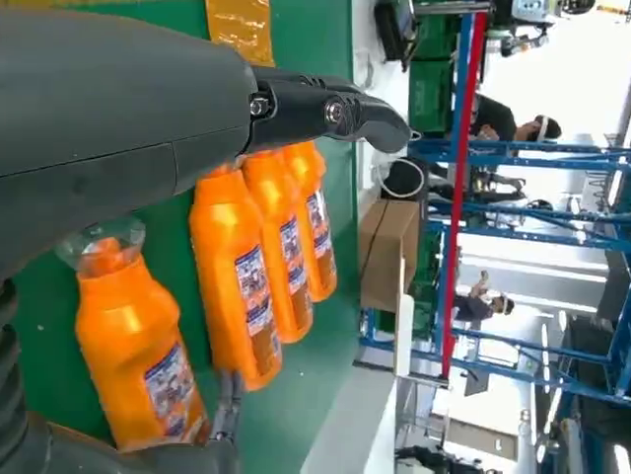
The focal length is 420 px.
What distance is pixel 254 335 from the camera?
466mm

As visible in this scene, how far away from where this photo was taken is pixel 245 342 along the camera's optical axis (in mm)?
459

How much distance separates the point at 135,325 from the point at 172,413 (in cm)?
9.2

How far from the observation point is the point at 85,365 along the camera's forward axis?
0.34m

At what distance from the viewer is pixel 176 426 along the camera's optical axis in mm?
357

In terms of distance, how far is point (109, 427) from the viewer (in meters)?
0.38

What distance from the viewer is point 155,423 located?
1.107ft

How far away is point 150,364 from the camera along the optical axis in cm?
32.6

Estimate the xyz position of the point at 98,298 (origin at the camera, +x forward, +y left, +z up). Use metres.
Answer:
(0.301, 0.158, -0.045)

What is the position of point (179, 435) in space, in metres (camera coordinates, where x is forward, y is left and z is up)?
(0.361, 0.118, -0.173)

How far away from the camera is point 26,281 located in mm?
289

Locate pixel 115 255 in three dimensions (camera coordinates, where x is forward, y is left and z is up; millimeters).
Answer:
(296, 142, -13)

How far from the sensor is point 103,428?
369 mm
